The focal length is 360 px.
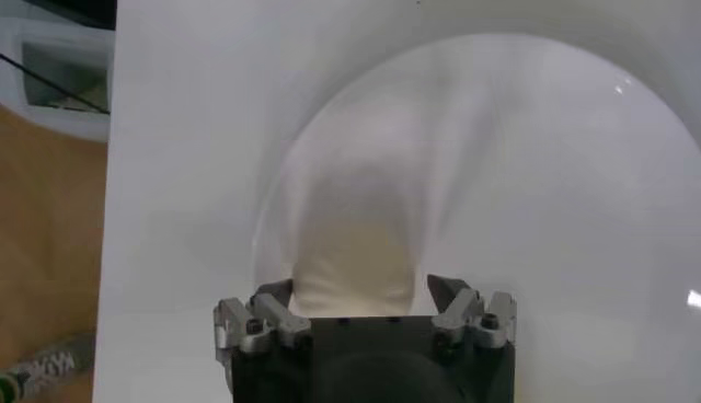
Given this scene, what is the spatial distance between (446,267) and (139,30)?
26.9 cm

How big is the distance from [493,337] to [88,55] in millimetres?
930

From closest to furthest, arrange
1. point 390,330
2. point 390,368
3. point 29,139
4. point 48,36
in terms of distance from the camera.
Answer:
point 390,368 → point 390,330 → point 48,36 → point 29,139

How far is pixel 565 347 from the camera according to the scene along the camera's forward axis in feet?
0.86

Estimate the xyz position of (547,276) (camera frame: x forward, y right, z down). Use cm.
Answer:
(26.0, 14.1, 5.0)

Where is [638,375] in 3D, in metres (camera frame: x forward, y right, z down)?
(0.264, 0.210, 0.123)

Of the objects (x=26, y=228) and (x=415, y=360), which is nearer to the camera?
(x=415, y=360)

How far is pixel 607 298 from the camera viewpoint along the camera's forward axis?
0.855 ft

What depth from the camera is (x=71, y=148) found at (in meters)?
0.98

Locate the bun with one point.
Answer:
(356,257)

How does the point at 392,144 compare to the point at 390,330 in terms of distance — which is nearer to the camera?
the point at 390,330

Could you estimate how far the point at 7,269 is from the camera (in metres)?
0.99

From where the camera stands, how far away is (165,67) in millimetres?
247

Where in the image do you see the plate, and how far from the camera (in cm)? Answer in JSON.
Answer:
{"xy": [547, 196], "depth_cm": 25.5}

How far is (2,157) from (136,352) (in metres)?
1.10

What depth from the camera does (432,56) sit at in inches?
8.85

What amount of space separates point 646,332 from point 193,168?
0.35 m

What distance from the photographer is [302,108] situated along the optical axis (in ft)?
0.83

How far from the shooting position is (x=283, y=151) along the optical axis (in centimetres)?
25.3
